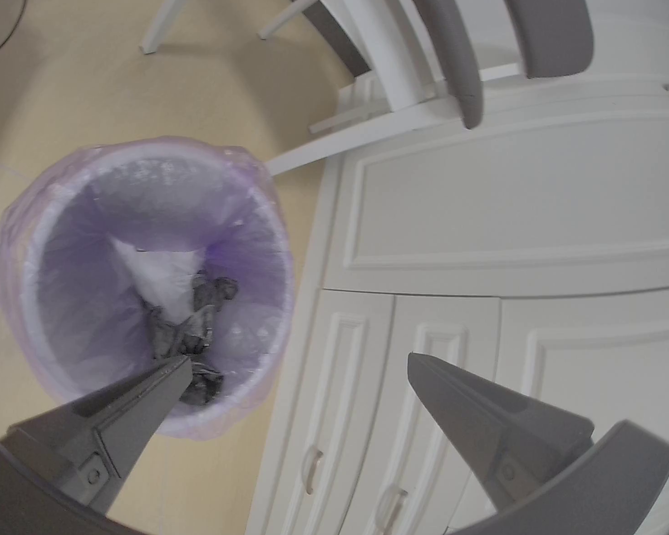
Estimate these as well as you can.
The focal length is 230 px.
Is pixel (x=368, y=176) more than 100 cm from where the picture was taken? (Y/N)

N.

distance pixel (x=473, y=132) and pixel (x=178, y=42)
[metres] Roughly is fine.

0.67

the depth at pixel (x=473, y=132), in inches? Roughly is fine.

17

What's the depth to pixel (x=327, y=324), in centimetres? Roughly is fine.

52

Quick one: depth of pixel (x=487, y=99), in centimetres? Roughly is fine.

43

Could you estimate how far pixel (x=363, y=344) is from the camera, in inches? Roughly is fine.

18

